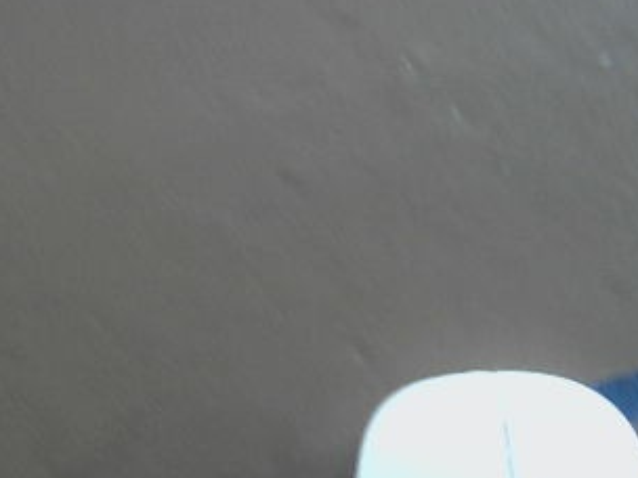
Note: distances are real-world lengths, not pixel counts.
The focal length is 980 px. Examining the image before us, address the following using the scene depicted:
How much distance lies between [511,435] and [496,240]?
40 millimetres

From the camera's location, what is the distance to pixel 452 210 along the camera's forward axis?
0.204 metres

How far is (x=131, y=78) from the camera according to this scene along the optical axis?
0.640 ft

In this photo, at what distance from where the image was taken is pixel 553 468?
185mm

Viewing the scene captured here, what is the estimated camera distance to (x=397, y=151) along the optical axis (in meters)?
0.202

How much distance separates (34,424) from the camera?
0.192 m

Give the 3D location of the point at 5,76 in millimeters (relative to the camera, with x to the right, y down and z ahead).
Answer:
(-64, -33, 192)

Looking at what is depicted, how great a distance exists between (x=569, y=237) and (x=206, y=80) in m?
0.081

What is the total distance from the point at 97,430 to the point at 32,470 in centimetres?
1.5

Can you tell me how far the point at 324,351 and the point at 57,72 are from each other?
0.257 feet

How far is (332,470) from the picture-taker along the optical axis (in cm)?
20.0

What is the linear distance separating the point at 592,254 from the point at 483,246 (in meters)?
0.023

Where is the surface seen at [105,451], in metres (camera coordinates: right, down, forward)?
(-0.042, 0.042, 0.194)

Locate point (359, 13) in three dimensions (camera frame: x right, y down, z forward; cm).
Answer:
(0.9, -4.7, 20.2)

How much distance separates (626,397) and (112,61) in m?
0.125

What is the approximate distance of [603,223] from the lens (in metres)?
0.208

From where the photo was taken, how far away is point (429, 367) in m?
0.203

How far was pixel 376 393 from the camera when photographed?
0.201 m
